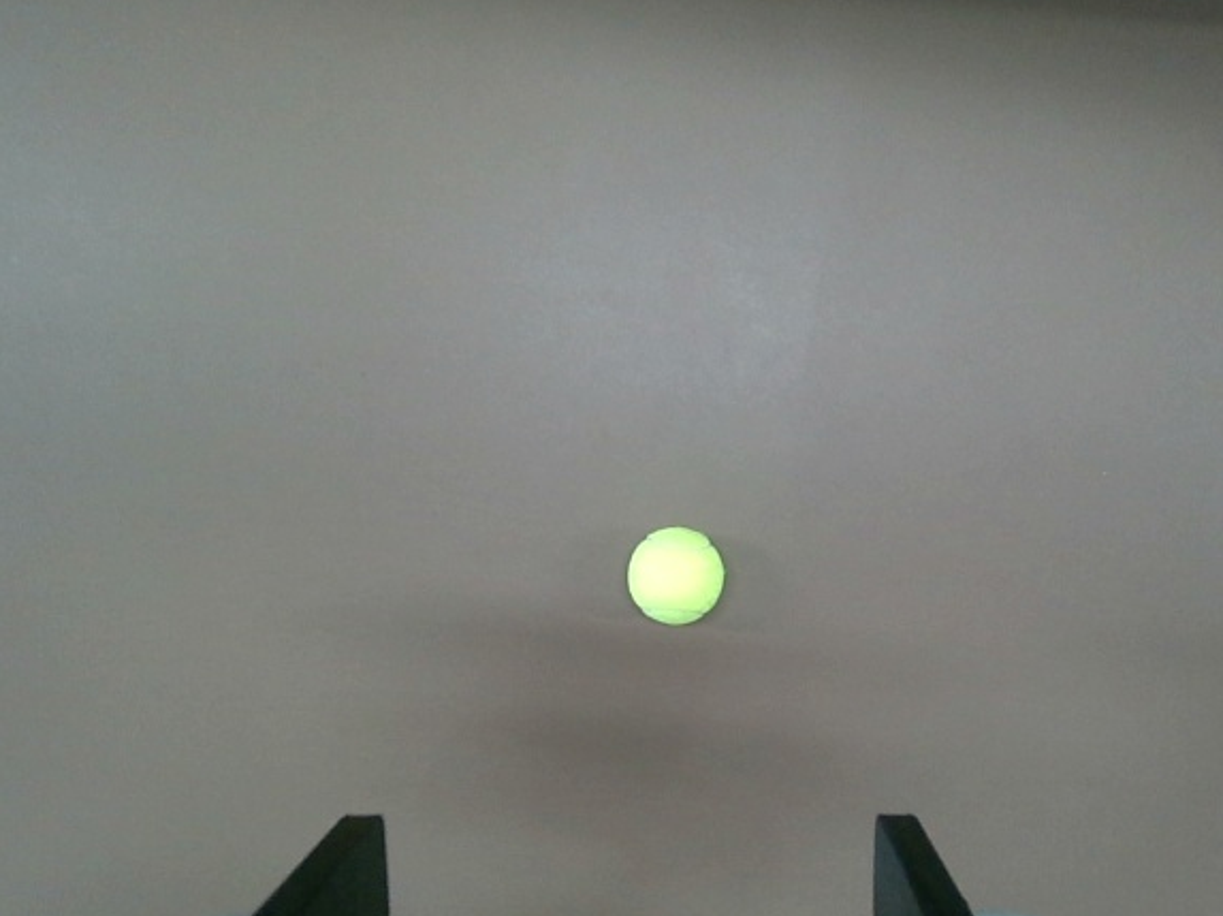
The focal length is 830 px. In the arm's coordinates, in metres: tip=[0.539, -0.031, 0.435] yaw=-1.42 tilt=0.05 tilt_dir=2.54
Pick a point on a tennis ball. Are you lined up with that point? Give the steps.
Tennis ball: at (675, 575)
Going straight down, the gripper lands at: (689, 535)
Gap right in the image ≈ -0.009 m
Gap up in the image ≈ -0.024 m
Image right, in the arm's axes = (cos(yaw), sin(yaw)) = (cos(-1.42), sin(-1.42)) = (0.150, -0.989)
Image up, in the arm's axes = (-sin(yaw), cos(yaw)) = (0.989, 0.150)
Move = gap right × image right + gap up × image up = -0.009 × (0.150, -0.989) + (-0.024) × (0.989, 0.150) = (-0.025, 0.005) m
New position = tip + move = (0.539, -0.031) + (-0.025, 0.005) = (0.514, -0.026) m
Distance to move = √((-0.025)² + 0.005²) = 0.025 m
Lined up (within 0.02 m)? 0.025 ≥ 0.02, so no
